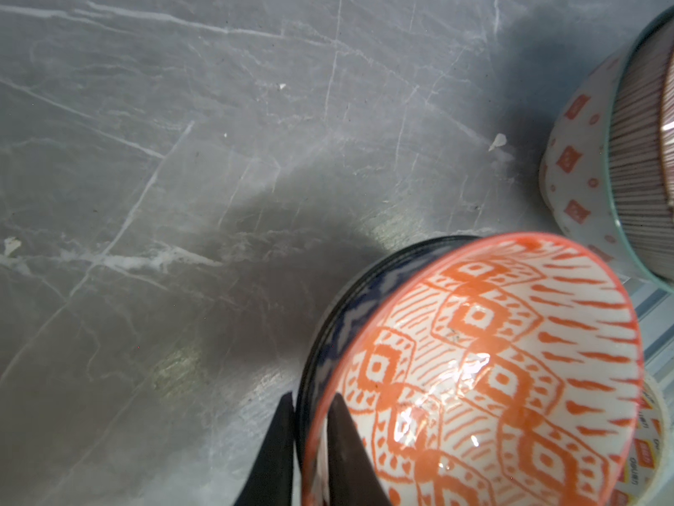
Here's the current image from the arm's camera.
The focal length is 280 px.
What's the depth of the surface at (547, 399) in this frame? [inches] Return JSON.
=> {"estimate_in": 5.1}
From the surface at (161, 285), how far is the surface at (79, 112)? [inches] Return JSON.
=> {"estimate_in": 3.1}
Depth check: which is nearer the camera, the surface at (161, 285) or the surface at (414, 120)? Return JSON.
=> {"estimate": "surface at (161, 285)"}
